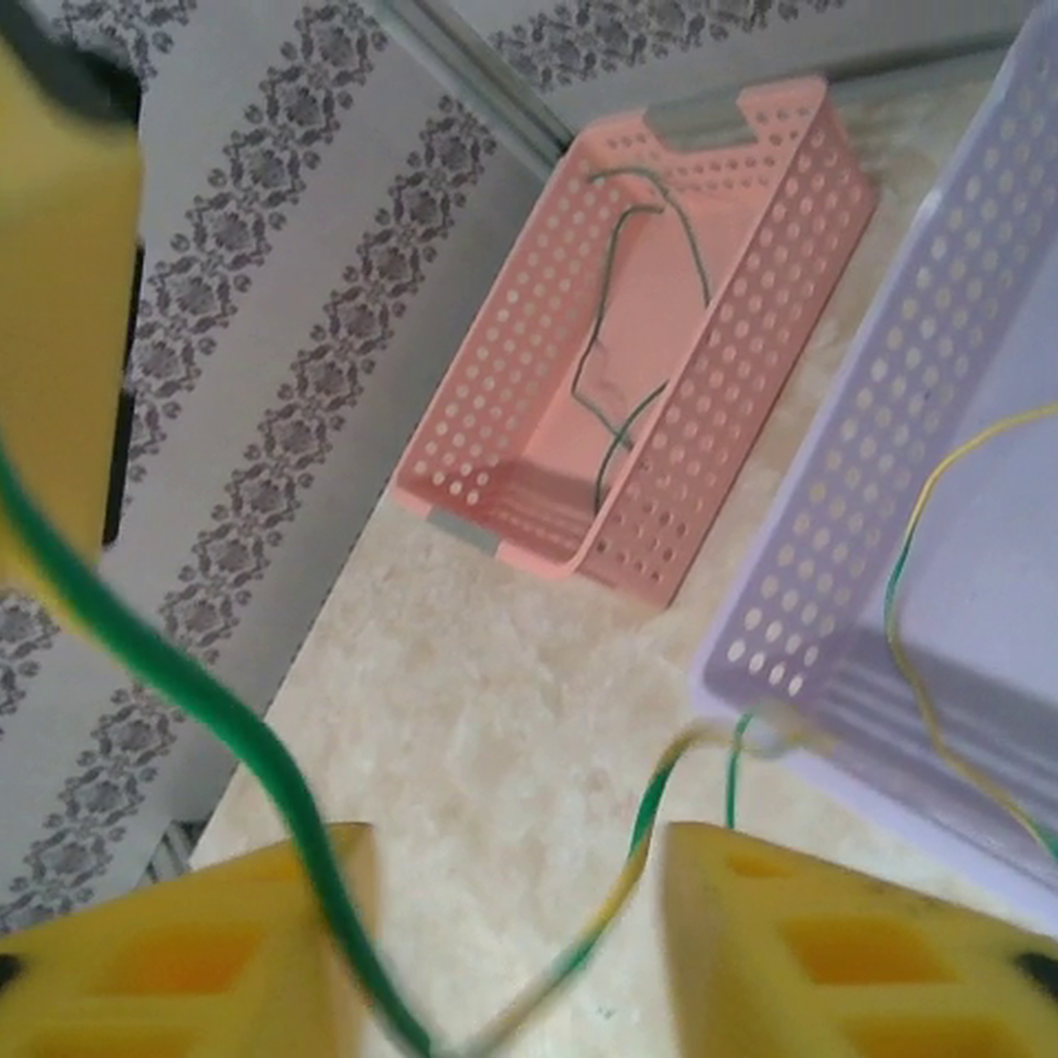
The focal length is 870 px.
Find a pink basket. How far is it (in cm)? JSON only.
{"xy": [737, 397], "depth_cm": 46.2}
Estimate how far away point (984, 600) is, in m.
0.357
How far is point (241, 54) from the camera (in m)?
0.674
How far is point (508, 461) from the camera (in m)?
0.630
